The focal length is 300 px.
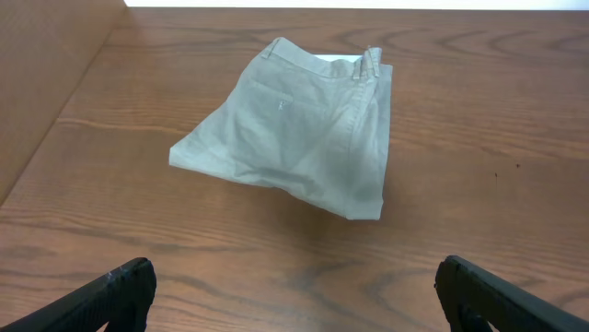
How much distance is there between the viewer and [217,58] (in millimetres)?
605

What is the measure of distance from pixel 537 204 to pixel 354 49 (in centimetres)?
39.8

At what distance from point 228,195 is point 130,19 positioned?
535 millimetres

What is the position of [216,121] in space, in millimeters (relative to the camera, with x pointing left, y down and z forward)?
(129, -72, 480)

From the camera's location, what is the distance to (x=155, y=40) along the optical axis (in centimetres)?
65.1

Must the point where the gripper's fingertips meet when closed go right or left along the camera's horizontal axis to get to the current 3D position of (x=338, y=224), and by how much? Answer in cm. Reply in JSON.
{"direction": "right", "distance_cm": 5.9}

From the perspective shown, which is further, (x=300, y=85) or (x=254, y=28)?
(x=254, y=28)

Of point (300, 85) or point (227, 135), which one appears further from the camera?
point (300, 85)

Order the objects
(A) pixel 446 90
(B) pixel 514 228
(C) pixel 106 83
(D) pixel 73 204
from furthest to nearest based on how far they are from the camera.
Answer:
(C) pixel 106 83 > (A) pixel 446 90 > (D) pixel 73 204 > (B) pixel 514 228

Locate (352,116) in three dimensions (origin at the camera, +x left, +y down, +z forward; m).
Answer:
(-0.082, -0.074, 0.446)

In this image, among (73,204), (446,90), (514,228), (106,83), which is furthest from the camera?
(106,83)

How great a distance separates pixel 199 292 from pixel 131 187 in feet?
0.682

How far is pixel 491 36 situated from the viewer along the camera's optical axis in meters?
0.571

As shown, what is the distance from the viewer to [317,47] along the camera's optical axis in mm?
596

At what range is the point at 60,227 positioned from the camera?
455 millimetres

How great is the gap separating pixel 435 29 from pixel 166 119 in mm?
551

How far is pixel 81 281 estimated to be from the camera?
413mm

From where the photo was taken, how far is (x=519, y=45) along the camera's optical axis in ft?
1.820

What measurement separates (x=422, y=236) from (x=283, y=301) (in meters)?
0.205

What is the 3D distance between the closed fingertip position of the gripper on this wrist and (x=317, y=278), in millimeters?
318

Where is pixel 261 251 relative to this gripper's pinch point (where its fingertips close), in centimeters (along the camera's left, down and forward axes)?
(4.8, 8.4, 31.9)

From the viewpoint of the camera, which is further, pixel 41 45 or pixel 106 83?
pixel 106 83

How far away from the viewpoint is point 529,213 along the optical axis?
16.05 inches

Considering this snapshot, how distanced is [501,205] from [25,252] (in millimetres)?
695

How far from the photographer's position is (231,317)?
377 mm

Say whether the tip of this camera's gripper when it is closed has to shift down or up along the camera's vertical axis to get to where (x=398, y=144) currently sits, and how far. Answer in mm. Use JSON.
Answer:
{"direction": "up", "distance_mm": 69}

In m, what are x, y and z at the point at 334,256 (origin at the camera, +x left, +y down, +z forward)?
(-0.050, 0.122, 0.403)
